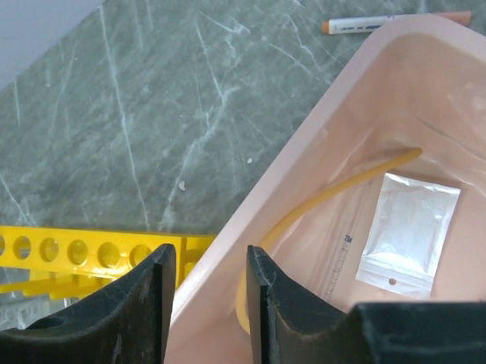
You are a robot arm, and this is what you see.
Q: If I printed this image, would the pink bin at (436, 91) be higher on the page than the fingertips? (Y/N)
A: Y.
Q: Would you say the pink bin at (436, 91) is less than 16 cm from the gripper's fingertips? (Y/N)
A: N.
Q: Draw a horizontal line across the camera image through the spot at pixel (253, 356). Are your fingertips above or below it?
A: Above.
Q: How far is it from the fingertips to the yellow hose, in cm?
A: 21.0
